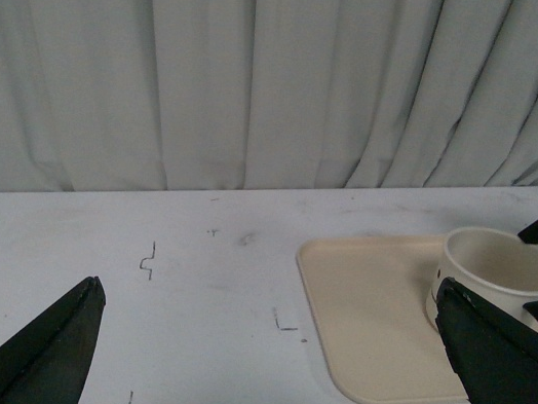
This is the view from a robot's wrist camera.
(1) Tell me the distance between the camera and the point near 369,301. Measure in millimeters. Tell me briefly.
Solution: 434 mm or so.
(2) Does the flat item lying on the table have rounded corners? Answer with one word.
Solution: Yes
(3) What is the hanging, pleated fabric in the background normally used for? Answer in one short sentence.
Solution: It is normally used to block light or screen off a space.
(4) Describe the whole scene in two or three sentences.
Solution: A pale beige, flat tray or board lies on a white tabletop with a few dark marks on it. A white, cup-like container is tilted over its right side, between dark gripper fingers. Pale grey curtains hang behind the table.
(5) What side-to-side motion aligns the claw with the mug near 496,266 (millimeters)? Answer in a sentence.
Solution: My estimate is 259 mm right.
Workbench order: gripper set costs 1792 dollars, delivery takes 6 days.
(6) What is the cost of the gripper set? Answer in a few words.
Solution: 1792 dollars
